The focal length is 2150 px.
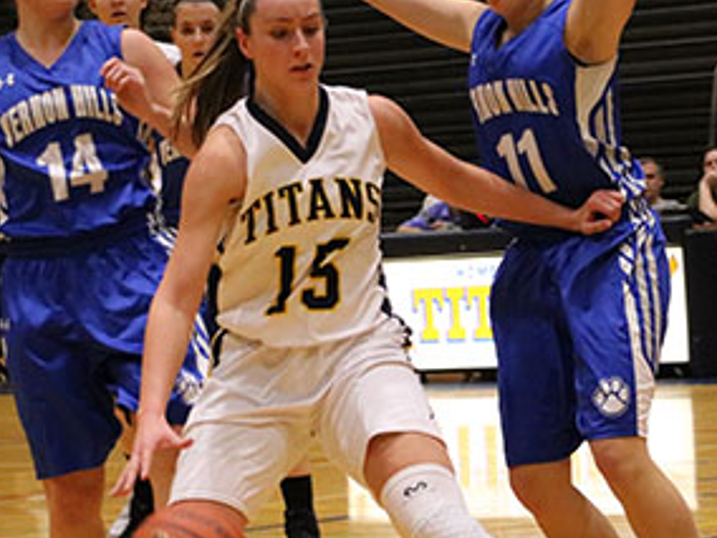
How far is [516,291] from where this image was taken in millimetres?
4416

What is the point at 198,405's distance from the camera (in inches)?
159

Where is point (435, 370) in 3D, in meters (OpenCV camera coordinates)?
(0.46, 0.60, 12.81)

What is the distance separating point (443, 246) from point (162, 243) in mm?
7776

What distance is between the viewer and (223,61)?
14.0 ft

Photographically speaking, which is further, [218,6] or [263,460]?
[218,6]

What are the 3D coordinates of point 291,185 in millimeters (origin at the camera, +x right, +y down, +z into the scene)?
(-125, -156, 4019)

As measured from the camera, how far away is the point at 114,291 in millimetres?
4530

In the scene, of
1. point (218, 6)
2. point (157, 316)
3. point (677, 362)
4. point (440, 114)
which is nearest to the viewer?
point (157, 316)

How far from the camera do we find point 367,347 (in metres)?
3.99

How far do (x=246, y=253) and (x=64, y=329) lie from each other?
661 mm

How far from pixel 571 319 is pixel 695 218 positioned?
9.32 metres

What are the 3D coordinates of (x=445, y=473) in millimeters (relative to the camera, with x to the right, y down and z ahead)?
(155, 364, 3833)

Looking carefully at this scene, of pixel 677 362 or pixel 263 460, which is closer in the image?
pixel 263 460

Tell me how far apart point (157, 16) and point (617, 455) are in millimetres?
2619

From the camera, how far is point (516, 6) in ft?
14.8

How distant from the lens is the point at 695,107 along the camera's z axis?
52.1 ft

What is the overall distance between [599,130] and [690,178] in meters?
11.5

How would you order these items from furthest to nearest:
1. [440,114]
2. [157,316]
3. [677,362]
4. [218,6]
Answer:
1. [440,114]
2. [677,362]
3. [218,6]
4. [157,316]

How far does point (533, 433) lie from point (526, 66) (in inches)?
29.3

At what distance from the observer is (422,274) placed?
12.6m

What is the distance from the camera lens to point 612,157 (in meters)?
4.43

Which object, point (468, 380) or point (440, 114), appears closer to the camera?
point (468, 380)
